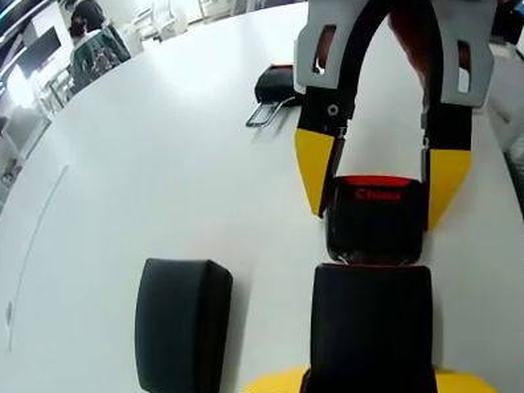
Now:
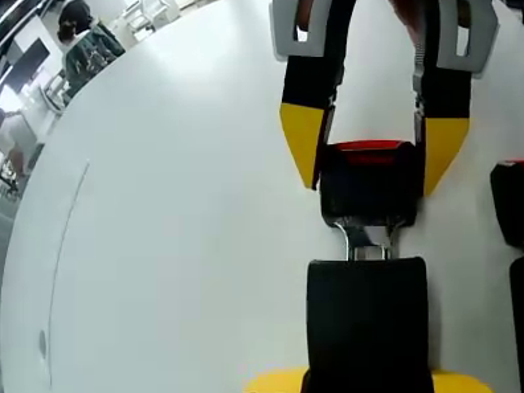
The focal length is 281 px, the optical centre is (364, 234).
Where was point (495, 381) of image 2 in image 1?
hidden
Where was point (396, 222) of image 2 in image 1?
moved
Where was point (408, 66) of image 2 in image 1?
hidden
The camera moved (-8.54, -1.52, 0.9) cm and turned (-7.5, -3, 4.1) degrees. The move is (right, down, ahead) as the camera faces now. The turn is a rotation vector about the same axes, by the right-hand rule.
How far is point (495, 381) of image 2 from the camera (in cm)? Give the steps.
Same point in image 1: hidden, so can't triangulate
Depth ~ 12.1 cm
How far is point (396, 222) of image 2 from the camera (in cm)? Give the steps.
Same point in image 1: it moved, so can't triangulate
Depth ~ 14.2 cm
